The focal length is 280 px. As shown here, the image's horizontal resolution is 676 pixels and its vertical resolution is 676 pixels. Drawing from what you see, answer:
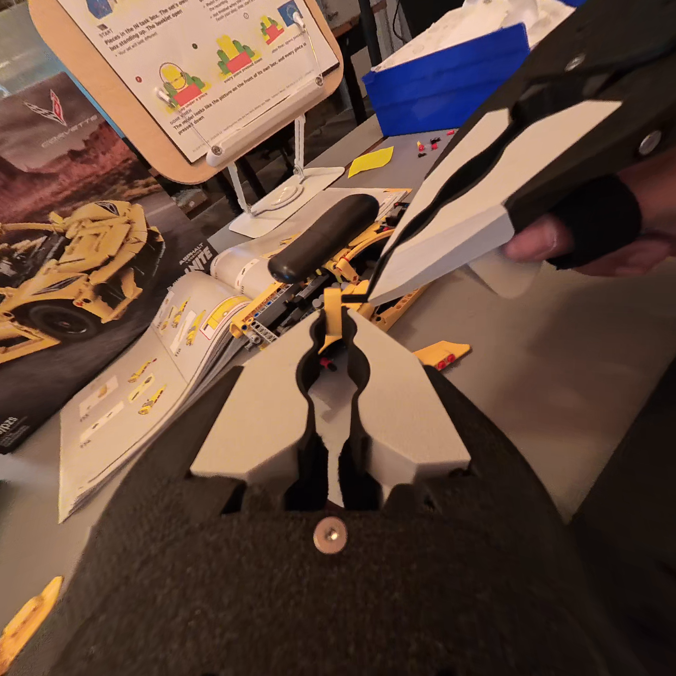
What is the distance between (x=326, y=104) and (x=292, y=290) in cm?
448.4

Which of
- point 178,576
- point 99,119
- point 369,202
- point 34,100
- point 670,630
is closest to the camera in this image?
point 178,576

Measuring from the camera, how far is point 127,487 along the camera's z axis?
0.060m

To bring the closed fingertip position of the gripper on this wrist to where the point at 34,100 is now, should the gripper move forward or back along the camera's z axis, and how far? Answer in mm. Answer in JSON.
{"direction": "forward", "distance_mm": 155}

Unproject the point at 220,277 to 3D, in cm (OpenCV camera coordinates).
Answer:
(-16.9, -8.7, 40.9)

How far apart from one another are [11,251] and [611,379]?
1.836 feet

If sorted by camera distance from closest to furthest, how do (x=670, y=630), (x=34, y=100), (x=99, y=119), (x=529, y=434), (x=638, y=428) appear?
(x=670, y=630) < (x=638, y=428) < (x=529, y=434) < (x=34, y=100) < (x=99, y=119)

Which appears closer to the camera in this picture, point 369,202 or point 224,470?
point 224,470

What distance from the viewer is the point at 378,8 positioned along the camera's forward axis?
1.561 meters

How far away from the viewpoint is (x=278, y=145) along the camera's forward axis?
89.63 inches

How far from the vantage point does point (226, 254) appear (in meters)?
0.422

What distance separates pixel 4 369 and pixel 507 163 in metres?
0.525

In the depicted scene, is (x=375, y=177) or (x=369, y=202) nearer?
(x=369, y=202)

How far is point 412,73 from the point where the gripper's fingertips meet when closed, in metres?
0.503

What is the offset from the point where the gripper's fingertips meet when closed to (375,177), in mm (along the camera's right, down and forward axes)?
(61, -249, 312)

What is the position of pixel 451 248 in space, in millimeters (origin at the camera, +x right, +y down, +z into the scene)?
(44, -35, 111)

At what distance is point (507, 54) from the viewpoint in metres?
0.347

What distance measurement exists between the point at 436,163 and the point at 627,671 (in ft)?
0.565

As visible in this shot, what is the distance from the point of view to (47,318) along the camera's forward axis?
0.352 metres

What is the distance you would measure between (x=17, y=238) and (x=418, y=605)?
1.614 feet

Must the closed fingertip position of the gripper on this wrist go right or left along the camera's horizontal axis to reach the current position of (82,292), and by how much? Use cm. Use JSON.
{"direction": "left", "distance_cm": 33.4}

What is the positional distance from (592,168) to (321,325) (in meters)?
0.102

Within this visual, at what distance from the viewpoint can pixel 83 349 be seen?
383mm

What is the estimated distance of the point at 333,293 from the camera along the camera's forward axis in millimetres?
135

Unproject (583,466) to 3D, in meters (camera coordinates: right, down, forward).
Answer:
(0.121, 0.064, 0.140)

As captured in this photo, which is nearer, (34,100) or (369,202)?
(369,202)

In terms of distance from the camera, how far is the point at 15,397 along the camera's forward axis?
0.349 m
